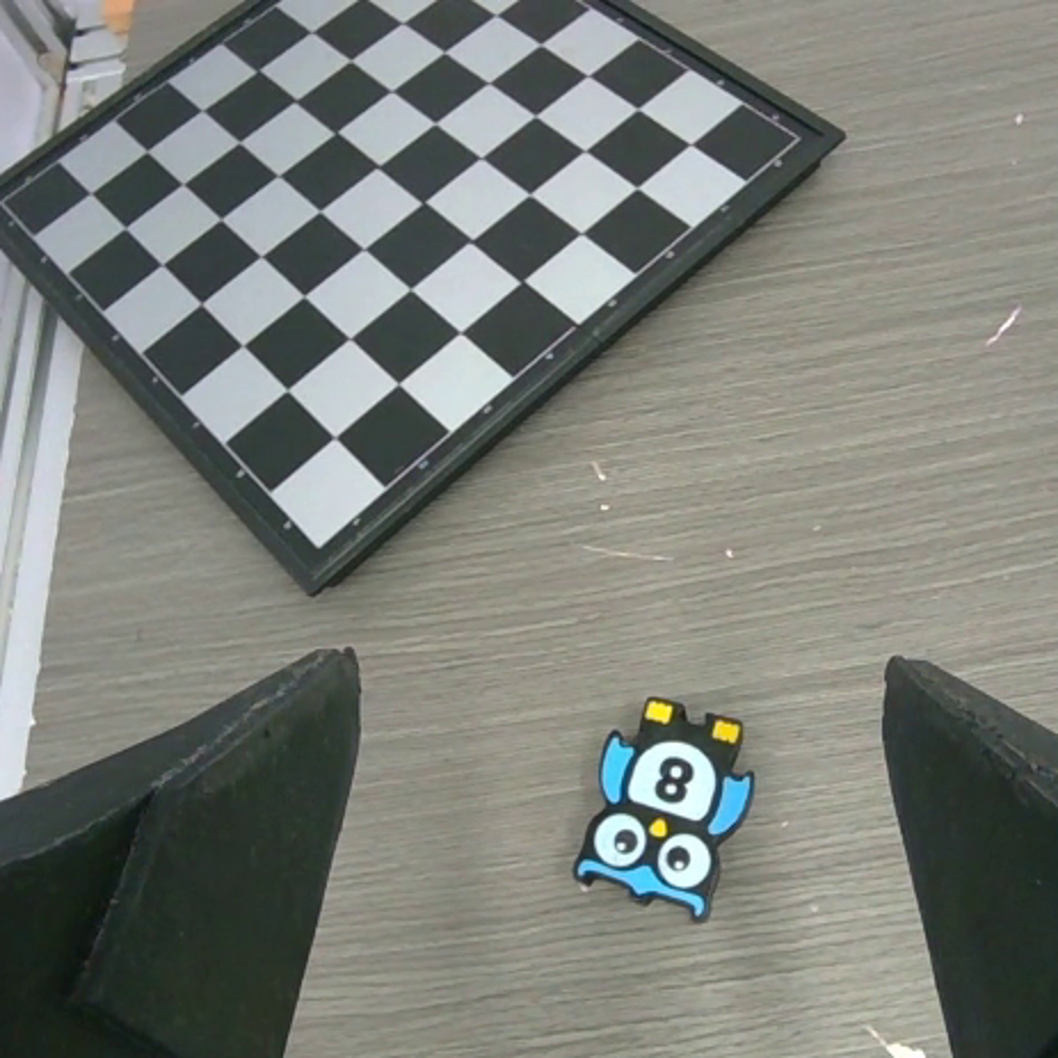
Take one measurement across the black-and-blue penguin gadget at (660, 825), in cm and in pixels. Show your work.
Real size ≈ 6.3 cm
Opposite edges: (638, 902), (692, 723)
Size in pixels = √((692 - 638)² + (902 - 723)²) = 187 px
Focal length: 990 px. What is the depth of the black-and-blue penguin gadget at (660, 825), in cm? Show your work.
Distance from the camera = focal length × real size / size in pixels = 990 × 6.3 / 187 = 33.4 cm
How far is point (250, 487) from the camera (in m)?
0.41
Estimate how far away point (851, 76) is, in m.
0.49
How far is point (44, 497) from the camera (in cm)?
44.4
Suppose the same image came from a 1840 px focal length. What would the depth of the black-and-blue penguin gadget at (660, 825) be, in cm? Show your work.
Distance from the camera = focal length × real size / size in pixels = 1840 × 6.3 / 187 = 62.0 cm
